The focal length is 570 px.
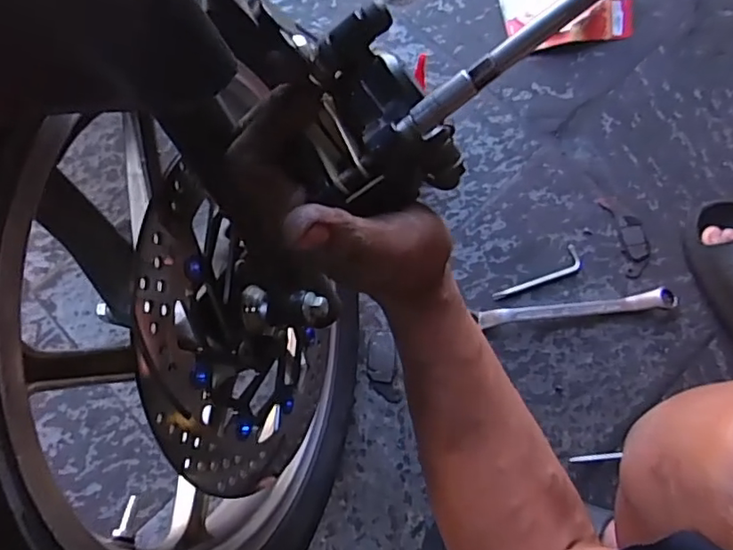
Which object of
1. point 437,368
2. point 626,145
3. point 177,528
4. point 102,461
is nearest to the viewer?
point 437,368

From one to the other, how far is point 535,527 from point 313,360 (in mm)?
235

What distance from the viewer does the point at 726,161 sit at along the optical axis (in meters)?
0.73

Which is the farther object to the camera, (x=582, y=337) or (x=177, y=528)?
(x=582, y=337)

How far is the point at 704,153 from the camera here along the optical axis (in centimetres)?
73.3

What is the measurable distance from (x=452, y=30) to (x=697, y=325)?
19.31 inches

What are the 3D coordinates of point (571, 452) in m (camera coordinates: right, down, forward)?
(0.226, 0.196, 0.630)

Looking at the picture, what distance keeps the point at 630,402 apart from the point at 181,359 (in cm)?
51.7

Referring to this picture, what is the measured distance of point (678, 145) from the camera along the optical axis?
0.74 m

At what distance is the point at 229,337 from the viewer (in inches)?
15.03

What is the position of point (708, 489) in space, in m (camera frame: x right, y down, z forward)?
(0.141, 0.088, 0.235)

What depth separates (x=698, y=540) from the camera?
0.762 feet

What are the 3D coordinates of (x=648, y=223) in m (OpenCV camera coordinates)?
(0.348, -0.063, 0.702)

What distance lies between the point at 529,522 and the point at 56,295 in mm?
590

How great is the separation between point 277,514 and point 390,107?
34.9cm

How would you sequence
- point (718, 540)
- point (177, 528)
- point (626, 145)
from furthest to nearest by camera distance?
point (626, 145)
point (177, 528)
point (718, 540)

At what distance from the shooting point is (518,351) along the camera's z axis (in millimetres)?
662

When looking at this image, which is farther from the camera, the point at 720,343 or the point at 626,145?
the point at 626,145

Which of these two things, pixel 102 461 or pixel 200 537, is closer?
pixel 200 537

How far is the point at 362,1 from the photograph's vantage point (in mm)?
797

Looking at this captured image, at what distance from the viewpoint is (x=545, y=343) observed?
664 mm

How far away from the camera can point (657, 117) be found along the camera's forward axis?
74.8cm

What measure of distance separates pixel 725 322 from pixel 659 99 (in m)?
0.30
